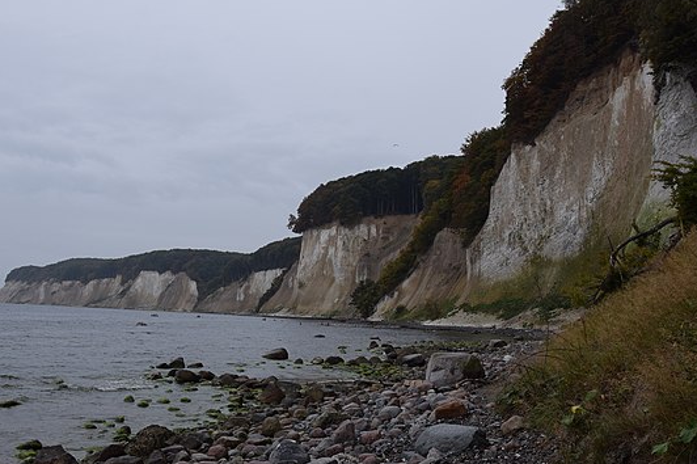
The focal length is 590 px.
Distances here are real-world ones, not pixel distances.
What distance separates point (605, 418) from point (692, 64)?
24.0m

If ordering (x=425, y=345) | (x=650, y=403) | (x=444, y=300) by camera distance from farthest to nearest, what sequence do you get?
(x=444, y=300), (x=425, y=345), (x=650, y=403)

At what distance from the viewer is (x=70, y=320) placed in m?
69.6

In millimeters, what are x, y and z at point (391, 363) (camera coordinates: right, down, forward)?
(1534, 4914, 21909)

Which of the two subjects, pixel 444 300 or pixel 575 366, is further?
pixel 444 300

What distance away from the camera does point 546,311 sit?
3332 cm

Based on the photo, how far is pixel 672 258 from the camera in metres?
8.70

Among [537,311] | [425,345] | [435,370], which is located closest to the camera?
[435,370]

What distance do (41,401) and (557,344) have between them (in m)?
12.9

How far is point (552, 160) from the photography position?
136 ft

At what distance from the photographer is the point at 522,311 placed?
39.4 metres

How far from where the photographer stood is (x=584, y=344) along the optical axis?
7.36m

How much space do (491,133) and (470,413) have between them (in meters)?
53.9

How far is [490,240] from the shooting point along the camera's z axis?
156ft

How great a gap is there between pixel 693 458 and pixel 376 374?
16.0m

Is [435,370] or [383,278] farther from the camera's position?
[383,278]

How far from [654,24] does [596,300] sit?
1611 centimetres

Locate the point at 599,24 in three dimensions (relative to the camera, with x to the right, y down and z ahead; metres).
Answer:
(14.83, -12.34, 37.46)

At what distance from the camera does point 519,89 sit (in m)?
44.6

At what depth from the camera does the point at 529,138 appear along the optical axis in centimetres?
4430

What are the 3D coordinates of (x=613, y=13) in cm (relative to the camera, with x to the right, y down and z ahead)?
(1520, -1256, 3640)

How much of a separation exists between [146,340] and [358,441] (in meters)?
33.5

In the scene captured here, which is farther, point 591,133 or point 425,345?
point 591,133
